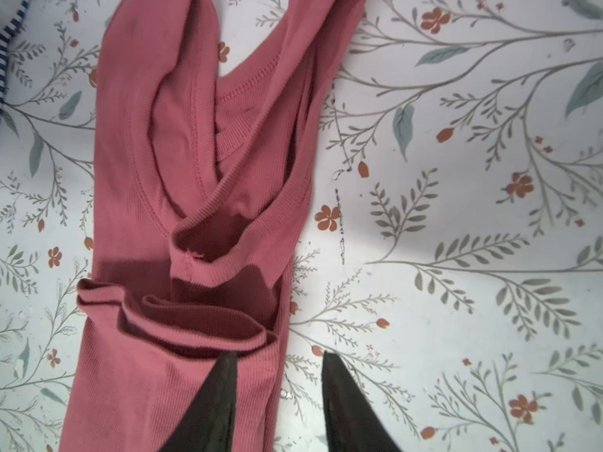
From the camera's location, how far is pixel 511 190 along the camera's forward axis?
0.531ft

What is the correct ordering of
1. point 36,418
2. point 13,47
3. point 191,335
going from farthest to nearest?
point 13,47 > point 36,418 > point 191,335

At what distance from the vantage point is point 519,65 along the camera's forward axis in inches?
6.44

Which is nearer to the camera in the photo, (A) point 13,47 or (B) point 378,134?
(B) point 378,134

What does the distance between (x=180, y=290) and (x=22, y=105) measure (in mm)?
241

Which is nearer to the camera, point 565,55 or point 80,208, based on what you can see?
point 565,55

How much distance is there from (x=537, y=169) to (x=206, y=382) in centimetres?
19.6

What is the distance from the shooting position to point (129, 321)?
0.560ft

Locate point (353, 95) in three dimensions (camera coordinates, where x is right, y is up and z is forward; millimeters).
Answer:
(34, 82, 178)

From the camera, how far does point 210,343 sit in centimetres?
15.8

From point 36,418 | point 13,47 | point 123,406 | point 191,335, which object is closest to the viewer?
point 191,335

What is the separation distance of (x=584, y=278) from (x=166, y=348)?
0.244m

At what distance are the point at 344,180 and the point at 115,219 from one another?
178 millimetres

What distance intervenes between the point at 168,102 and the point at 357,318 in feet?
0.647

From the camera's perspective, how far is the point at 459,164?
167 millimetres

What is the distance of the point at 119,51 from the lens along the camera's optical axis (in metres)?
0.187

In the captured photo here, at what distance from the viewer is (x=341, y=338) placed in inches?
6.81

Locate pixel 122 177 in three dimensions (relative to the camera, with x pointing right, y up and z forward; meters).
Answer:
(-0.139, 0.035, 0.192)

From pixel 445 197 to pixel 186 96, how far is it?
7.51 inches

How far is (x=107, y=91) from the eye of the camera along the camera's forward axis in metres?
0.188

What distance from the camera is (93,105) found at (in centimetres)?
21.3

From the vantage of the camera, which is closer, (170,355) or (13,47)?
(170,355)

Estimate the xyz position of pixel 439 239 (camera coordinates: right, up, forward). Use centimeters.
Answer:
(8.2, -0.7, 16.7)
